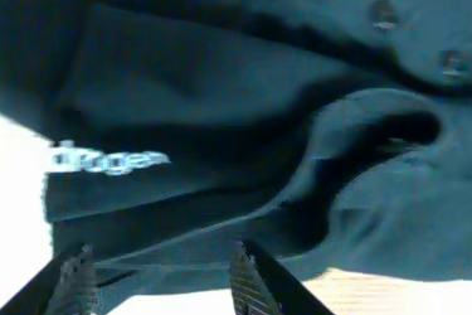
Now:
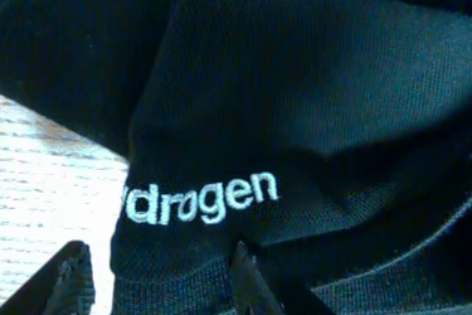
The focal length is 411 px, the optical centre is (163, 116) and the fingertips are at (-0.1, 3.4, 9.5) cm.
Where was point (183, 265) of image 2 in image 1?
[91, 204]
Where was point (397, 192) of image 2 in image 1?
[248, 164]
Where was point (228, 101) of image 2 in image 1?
[128, 99]
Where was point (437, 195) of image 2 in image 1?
[278, 170]
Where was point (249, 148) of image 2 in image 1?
[141, 128]
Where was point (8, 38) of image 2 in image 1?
out of view
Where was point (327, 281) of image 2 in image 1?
[198, 227]
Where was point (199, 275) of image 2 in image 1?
[104, 215]
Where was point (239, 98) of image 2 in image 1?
[136, 97]
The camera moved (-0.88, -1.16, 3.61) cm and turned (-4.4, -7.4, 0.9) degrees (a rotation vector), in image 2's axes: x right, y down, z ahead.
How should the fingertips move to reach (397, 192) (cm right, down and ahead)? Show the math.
Same point in image 1: (248, 164)
Lens distortion: small
Corrected for the turn = (248, 164) rotated by (4.4, 7.4, -0.9) degrees = (305, 132)
Shift in x = 305 - 397 = -92 px
Pixels from centre = 305 - 163 = 142 px
Depth = (focal length * move right - pixels from centre * move ahead) / shift = (411 * (-0.88) - 142 * 3.61) / (-92) = (-361.68 - 512.62) / (-92) = -874.3 / (-92) = 9.5 cm
Right of the camera = (x - centre x) * depth / focal length = (397 - 163) * 9.5 / 411 = 5.4 cm
Down from the camera = (y - centre y) * depth / focal length = (192 - 116) * 9.5 / 411 = 1.8 cm
Offset = (right, down, depth) - fingertips = (5.4, 1.8, 9.5) - (-0.1, 3.4, 9.5) = (5.5, -1.6, 0.0) cm
Is that point where the fingertips would close? no
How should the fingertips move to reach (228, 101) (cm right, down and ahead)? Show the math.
Same point in image 1: (128, 99)
Lens distortion: small
Corrected for the turn = (128, 99) rotated by (4.4, 7.4, -0.9) degrees = (181, 67)
Shift in x = 181 - 228 = -47 px
Pixels from centre = 181 - 163 = 18 px
Depth = (focal length * move right - pixels from centre * move ahead) / shift = (411 * (-0.88) - 18 * 3.61) / (-47) = (-361.68 - 64.98) / (-47) = -426.66 / (-47) = 9.1 cm
Right of the camera = (x - centre x) * depth / focal length = (228 - 163) * 9.1 / 411 = 1.4 cm
Down from the camera = (y - centre y) * depth / focal length = (101 - 116) * 9.1 / 411 = -0.3 cm
Offset = (right, down, depth) - fingertips = (1.4, -0.3, 9.1) - (-0.1, 3.4, 9.5) = (1.5, -3.7, -0.4) cm
Is that point where the fingertips would close? no
